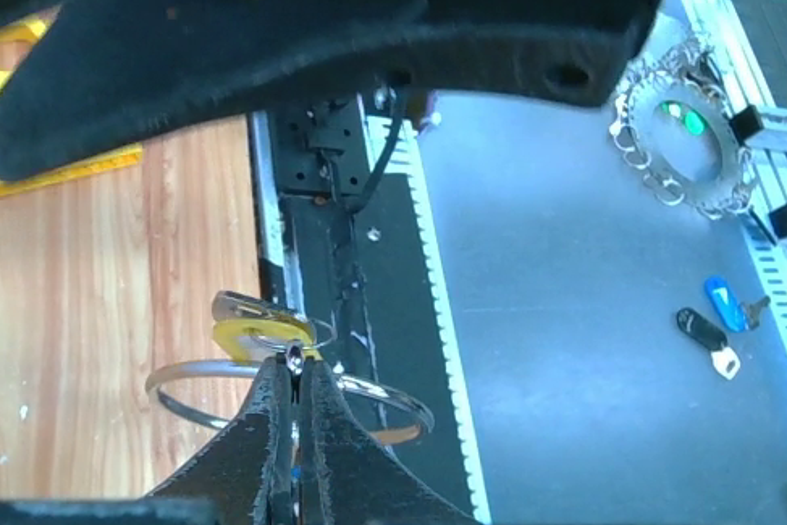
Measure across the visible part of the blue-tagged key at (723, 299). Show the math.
True size ≈ 5.0 cm
Opposite edges: (711, 278), (742, 331)
Apparent size = √((742 - 711)² + (331 - 278)²) = 61 px
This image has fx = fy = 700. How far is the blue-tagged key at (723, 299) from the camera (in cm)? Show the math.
Distance from the camera = focal length · true size / apparent size = 700 · 5.0 / 61 = 57.4 cm
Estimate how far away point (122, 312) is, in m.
0.408
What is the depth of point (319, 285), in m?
0.462
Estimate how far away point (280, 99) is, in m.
0.127
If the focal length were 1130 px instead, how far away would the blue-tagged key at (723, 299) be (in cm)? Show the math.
Distance from the camera = focal length · true size / apparent size = 1130 · 5.0 / 61 = 92.6 cm
